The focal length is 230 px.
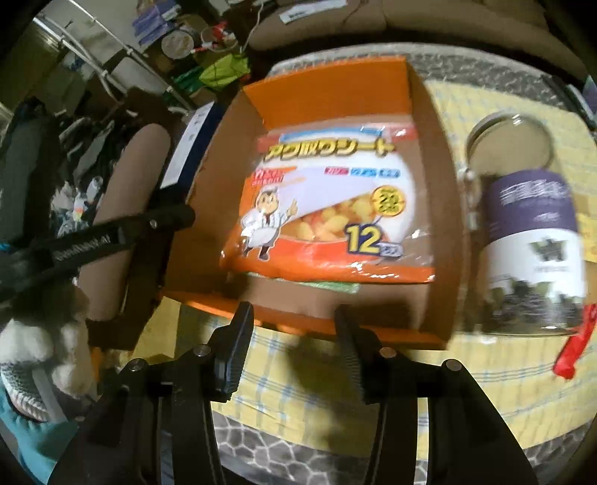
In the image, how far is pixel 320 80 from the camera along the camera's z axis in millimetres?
234

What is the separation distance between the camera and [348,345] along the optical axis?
88 mm

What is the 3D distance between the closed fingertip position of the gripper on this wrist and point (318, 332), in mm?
22

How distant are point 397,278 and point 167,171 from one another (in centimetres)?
78.5

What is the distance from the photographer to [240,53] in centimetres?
81.3

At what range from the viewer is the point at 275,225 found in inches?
9.12

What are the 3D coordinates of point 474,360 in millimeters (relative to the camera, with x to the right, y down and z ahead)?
(167, 104, 144)

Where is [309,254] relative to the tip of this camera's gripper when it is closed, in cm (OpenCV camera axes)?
(1.4, -3.0, 8.2)

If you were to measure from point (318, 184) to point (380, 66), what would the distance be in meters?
0.17

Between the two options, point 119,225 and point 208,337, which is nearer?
point 119,225

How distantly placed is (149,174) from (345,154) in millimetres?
687

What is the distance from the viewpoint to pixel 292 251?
21.7cm

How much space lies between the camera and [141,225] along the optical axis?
5.04 inches

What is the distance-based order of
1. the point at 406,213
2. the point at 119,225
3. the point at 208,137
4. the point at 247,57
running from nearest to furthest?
the point at 119,225, the point at 406,213, the point at 208,137, the point at 247,57

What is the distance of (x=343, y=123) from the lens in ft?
0.93

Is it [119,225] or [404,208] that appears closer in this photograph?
[119,225]

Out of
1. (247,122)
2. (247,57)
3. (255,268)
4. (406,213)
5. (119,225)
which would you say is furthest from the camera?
(247,57)

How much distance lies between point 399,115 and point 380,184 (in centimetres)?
13.4

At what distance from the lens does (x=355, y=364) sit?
77 millimetres

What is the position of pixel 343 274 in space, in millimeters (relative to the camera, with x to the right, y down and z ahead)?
(45, 24, 202)

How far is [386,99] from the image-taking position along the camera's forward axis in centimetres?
23.6

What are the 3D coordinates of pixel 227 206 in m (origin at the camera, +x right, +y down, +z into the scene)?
(-0.078, -0.050, 0.264)

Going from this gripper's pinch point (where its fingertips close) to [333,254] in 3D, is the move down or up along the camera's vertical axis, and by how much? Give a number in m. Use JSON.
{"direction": "up", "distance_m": 0.030}

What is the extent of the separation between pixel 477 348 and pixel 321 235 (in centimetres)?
19.0

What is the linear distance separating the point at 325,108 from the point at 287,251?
21.3 centimetres

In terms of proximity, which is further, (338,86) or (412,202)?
(338,86)

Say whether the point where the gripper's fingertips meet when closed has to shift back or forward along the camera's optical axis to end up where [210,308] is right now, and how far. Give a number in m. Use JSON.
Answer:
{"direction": "forward", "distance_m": 0.031}
